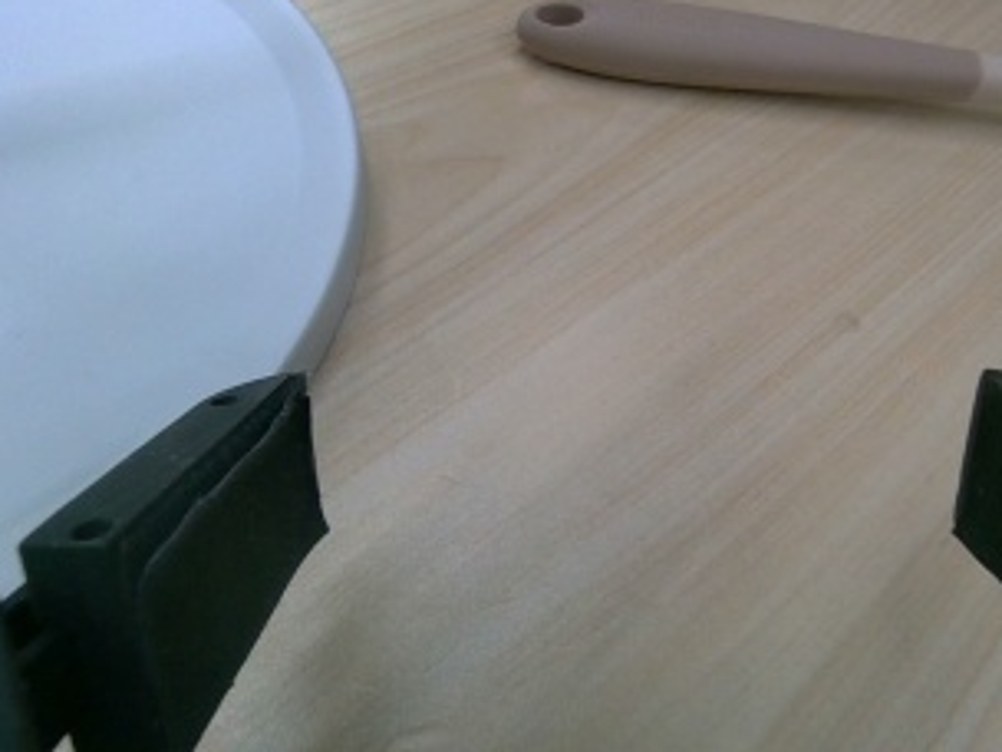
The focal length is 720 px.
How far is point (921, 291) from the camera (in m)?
0.178
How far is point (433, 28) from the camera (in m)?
0.202
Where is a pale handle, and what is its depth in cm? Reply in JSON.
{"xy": [627, 37], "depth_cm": 19.5}
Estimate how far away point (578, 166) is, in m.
0.182
